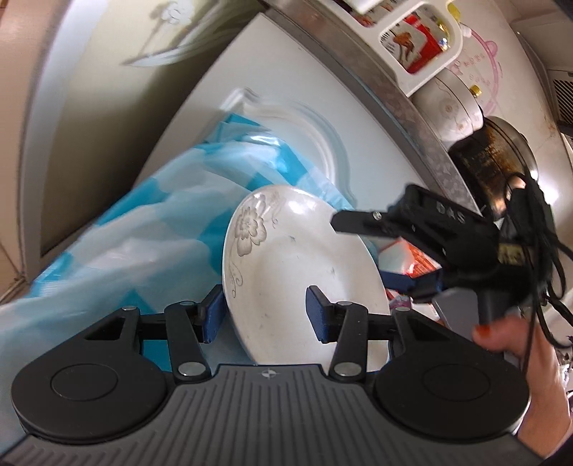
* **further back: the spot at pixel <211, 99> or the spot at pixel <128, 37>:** spot at pixel <211, 99>
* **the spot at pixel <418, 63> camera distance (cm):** 27.5
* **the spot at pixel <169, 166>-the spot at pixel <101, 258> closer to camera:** spot at pixel <101, 258>
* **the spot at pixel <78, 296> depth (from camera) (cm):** 8.4
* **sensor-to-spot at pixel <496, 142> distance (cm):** 43.0
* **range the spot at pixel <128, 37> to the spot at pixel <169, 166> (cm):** 24.8
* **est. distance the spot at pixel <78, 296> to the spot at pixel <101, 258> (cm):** 2.2
